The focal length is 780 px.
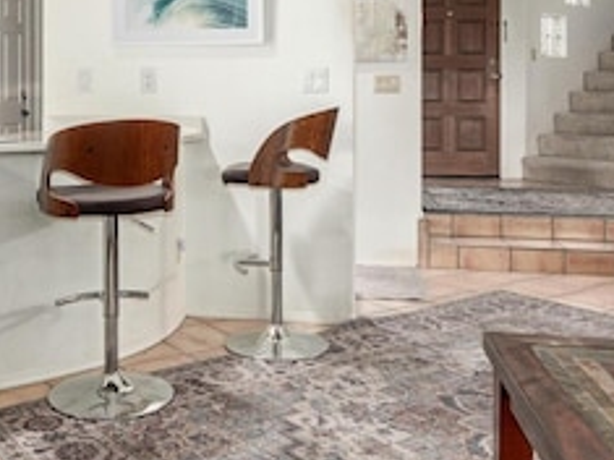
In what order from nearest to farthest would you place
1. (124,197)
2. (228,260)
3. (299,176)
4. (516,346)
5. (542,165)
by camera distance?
(516,346), (124,197), (299,176), (228,260), (542,165)

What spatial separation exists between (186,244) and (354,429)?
151 centimetres

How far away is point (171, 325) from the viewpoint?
3678 millimetres

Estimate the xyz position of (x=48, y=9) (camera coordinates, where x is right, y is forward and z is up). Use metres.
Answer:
(-1.33, 3.79, 1.13)

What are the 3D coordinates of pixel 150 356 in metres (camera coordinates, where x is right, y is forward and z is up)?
(-0.68, 3.38, -0.53)

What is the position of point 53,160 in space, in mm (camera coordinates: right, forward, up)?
(-858, 2550, 231)

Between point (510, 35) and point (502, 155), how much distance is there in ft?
3.64

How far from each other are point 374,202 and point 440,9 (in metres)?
3.08

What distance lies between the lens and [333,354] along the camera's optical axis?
3512 mm

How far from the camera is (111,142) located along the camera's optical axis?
8.50ft

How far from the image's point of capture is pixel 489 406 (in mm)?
2997

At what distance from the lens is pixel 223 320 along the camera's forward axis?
3.98m

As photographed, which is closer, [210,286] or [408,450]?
[408,450]

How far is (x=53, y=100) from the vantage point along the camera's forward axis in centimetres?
387

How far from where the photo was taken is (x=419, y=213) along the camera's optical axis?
5252 mm

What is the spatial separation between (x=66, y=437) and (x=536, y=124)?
608 centimetres

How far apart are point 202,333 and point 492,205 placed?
9.23 ft

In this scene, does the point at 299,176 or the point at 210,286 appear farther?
the point at 210,286

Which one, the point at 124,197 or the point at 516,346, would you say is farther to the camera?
the point at 124,197

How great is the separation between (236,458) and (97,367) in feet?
3.22

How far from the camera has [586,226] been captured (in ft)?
17.8

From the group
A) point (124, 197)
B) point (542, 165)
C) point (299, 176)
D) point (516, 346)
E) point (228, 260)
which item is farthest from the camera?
point (542, 165)

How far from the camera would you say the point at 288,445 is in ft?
8.51
